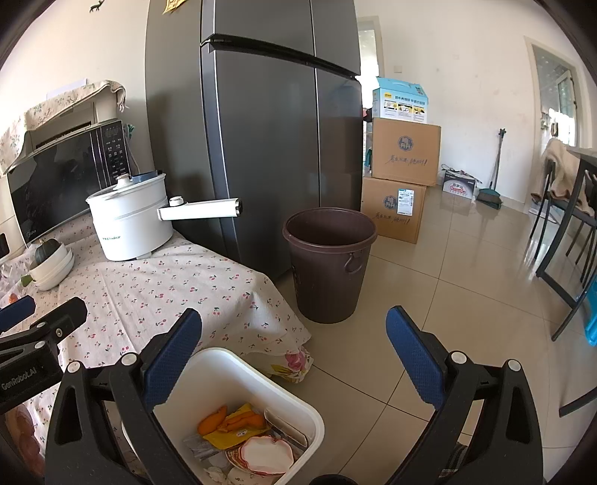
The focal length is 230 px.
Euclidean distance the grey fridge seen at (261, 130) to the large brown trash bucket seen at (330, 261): 39 cm.
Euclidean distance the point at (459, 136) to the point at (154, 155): 255 cm.
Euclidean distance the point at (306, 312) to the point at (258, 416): 39 cm.
